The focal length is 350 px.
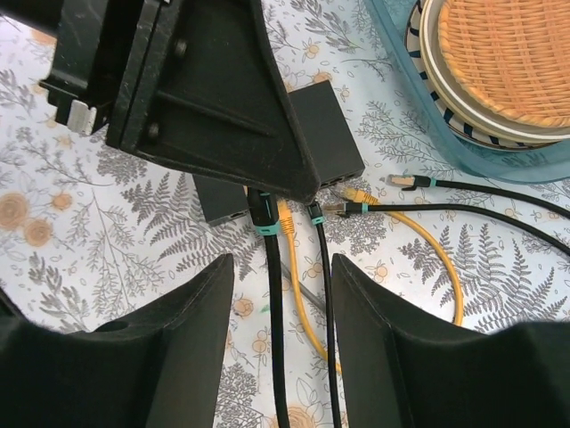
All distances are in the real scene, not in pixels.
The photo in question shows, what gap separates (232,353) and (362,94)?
0.293 m

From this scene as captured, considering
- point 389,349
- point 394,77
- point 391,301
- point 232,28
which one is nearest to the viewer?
point 389,349

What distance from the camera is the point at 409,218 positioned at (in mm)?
339

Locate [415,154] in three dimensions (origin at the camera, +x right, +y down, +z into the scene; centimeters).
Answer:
(13.2, -6.4, 35.5)

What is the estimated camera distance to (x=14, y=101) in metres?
0.389

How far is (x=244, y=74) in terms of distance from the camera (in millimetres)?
127

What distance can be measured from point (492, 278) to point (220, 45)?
322 mm

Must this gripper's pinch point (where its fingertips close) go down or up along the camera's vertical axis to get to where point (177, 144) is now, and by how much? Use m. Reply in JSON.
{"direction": "up", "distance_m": 0.047}

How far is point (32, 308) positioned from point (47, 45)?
297 mm

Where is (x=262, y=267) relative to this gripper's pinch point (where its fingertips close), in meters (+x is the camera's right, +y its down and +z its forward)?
(-0.021, 0.028, 0.190)

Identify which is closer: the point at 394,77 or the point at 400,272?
the point at 400,272

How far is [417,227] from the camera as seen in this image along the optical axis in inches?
13.21

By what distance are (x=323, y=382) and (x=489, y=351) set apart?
0.309 m

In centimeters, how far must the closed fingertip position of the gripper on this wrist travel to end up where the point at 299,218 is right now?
19.9

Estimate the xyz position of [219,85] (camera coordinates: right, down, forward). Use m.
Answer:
(-0.024, -0.048, 0.127)

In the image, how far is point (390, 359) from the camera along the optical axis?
0.063 meters

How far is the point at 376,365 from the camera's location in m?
0.073

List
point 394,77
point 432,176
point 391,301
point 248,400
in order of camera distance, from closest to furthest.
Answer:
point 391,301 → point 248,400 → point 432,176 → point 394,77

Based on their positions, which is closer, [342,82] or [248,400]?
[248,400]

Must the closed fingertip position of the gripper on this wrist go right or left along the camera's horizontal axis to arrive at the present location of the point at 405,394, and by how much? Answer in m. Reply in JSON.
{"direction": "right", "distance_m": 0.022}

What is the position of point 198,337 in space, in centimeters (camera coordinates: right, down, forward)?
(-2.2, 3.0, 8.8)

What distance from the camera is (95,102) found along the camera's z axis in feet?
0.347

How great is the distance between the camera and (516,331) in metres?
0.034

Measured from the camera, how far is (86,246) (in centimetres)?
35.1

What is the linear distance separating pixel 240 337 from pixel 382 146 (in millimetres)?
235

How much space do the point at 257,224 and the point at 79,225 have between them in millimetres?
272

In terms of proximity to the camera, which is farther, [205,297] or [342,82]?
[342,82]
